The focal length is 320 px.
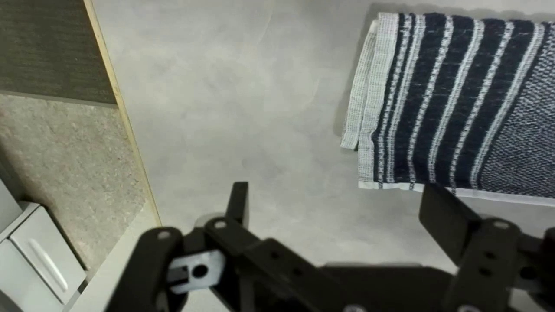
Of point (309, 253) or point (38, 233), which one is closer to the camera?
point (309, 253)

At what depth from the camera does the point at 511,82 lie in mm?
240

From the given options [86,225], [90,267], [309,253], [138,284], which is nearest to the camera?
[138,284]

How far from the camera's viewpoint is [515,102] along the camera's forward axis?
0.811ft

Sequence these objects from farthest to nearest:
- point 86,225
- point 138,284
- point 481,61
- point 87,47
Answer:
point 86,225
point 87,47
point 481,61
point 138,284

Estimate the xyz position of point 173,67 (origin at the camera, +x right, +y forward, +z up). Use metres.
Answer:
(-0.103, 0.313, 0.089)

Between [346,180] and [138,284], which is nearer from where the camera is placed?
[138,284]

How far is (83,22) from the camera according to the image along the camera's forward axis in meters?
1.079

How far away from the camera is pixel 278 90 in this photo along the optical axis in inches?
11.91

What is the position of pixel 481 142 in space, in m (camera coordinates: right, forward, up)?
(0.175, 0.274, 0.013)

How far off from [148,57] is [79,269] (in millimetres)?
2522

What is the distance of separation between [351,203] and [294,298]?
30.6cm

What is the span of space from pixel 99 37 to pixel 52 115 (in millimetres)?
1474

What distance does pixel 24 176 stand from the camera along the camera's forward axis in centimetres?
182.2

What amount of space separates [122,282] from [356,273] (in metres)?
0.065

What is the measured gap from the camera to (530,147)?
0.269 m

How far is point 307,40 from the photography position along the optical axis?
26.8 centimetres

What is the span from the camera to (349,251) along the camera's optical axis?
1.394ft

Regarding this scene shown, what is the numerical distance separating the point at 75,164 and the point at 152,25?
1697 mm

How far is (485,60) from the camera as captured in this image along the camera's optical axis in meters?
0.234

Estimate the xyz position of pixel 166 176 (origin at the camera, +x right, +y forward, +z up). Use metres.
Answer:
(-0.145, 0.411, -0.024)

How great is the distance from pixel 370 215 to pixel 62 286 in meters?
2.491
